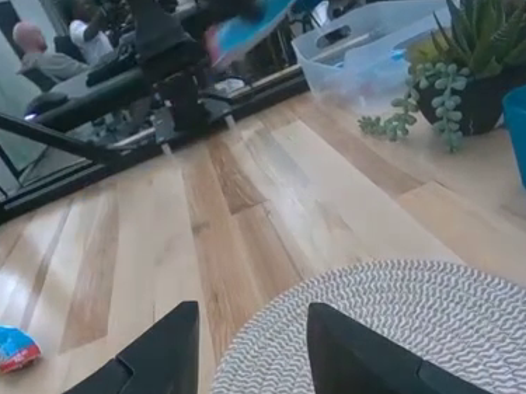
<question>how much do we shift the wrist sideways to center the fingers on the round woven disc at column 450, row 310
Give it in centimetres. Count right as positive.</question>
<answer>12.3</answer>
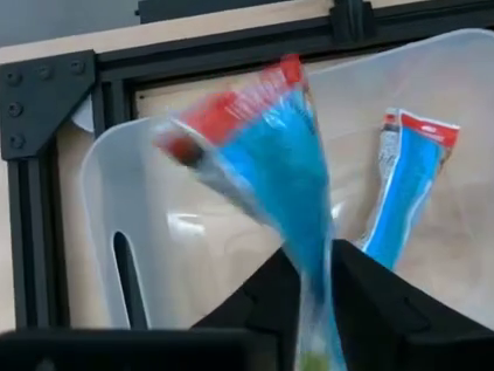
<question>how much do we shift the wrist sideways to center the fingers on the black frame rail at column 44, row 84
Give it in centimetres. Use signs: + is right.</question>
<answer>-15.9</answer>
